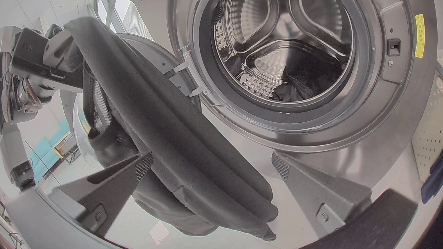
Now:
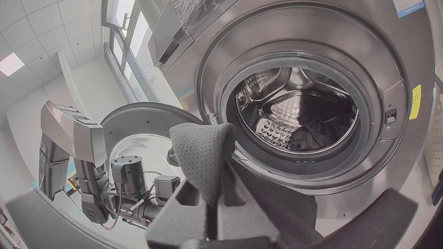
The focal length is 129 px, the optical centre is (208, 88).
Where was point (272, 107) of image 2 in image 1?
[256, 61]
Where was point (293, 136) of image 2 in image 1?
[276, 91]
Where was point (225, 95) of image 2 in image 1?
[198, 14]
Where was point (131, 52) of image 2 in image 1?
[116, 12]
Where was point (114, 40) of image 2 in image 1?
[98, 0]
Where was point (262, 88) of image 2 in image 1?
[247, 39]
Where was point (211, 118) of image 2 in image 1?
[184, 53]
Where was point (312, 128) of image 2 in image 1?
[297, 80]
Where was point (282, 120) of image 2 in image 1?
[266, 77]
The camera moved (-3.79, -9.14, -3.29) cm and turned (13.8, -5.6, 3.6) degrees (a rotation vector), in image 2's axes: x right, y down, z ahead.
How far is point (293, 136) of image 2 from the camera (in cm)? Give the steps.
Match in image 1: (276, 91)
Lens distortion: too large to triangulate
Depth by eye ~ 42.8 cm
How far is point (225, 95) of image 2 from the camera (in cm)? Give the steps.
Match in image 1: (198, 14)
Lens distortion: too large to triangulate
Depth by eye ~ 27.6 cm
